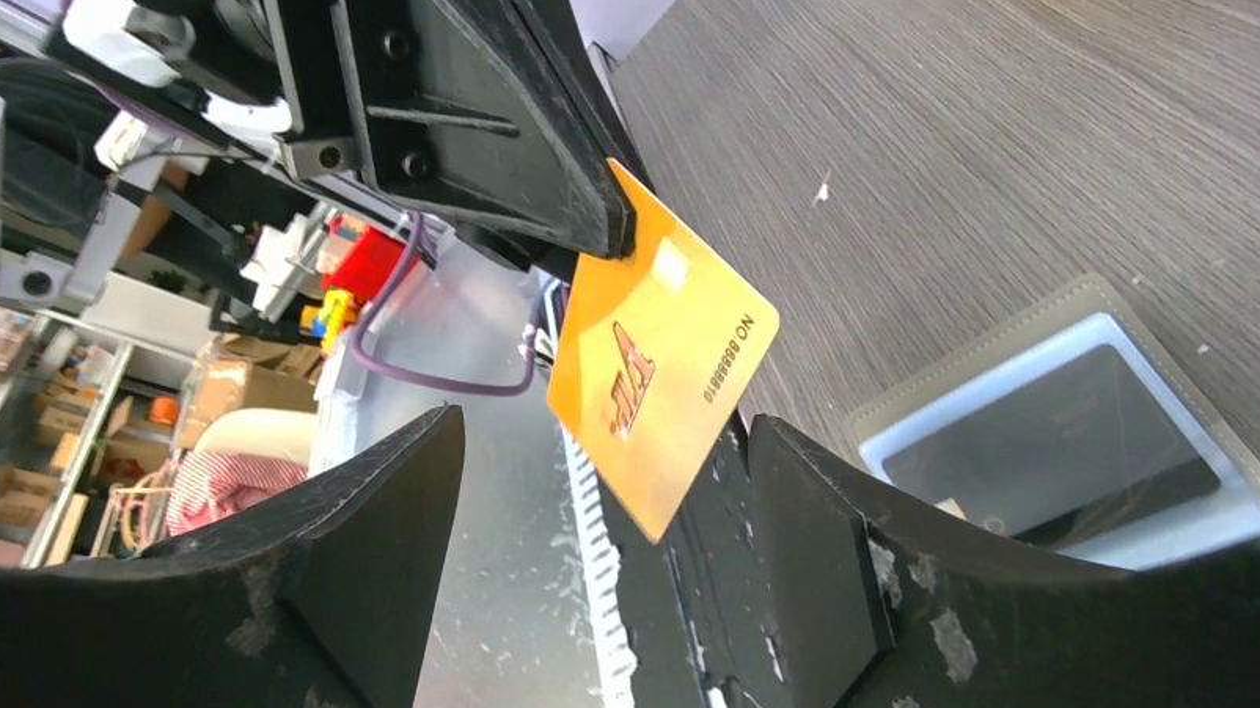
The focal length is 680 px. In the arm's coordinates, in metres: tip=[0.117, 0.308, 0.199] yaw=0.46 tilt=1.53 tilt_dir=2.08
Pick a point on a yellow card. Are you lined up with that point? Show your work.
Yellow card: at (671, 324)
Where the gripper would land, going straight down: (641, 445)
Gap right in the picture: about 0.024 m
Gap up in the picture: about 0.014 m
Picture right, in the arm's axes = (cos(yaw), sin(yaw)) = (cos(0.46), sin(0.46)) = (0.896, 0.444)
Picture up, in the arm's axes = (-sin(yaw), cos(yaw)) = (-0.444, 0.896)
Move = gap right * picture right + gap up * picture up = 0.024 * (0.896, 0.444) + 0.014 * (-0.444, 0.896) = (0.015, 0.023) m
New position = tip + move = (0.117, 0.308) + (0.015, 0.023) = (0.132, 0.331) m
Distance to move = sqrt(0.015^2 + 0.023^2) = 0.027 m
Lined up (within 0.02 m)? 0.027 >= 0.02, so no
